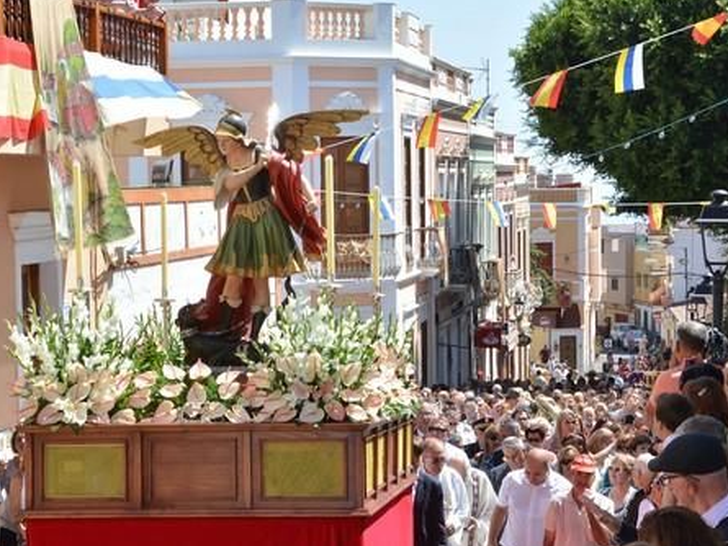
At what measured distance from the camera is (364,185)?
110ft

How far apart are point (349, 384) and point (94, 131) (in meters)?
7.50

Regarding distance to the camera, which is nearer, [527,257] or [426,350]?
[426,350]

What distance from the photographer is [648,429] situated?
14.4m

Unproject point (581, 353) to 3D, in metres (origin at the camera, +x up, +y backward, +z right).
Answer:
(-2.72, -67.88, 7.30)

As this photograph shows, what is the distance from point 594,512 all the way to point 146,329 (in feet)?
7.67

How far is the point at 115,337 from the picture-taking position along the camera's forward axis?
9313 millimetres

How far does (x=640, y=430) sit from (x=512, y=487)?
4.02 meters

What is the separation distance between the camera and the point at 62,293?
1800 centimetres

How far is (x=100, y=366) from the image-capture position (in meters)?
8.92

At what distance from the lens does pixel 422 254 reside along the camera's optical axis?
38240 mm

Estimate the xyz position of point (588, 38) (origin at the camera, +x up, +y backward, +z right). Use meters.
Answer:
(3.71, -32.08, 3.54)

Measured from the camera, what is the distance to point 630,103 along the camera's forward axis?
1245 inches

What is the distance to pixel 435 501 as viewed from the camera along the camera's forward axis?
1124 centimetres

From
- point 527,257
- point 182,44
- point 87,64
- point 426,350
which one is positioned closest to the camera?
point 87,64

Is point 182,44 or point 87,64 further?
point 182,44

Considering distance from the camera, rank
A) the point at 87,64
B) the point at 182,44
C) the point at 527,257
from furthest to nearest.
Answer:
the point at 527,257
the point at 182,44
the point at 87,64

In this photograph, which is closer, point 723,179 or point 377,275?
point 377,275

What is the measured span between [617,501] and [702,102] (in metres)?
20.3

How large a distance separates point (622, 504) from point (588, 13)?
22051 mm

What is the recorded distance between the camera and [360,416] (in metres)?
8.81

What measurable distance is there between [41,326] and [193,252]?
13.4m

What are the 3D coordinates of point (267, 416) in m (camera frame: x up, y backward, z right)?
(-0.63, -8.80, -0.42)
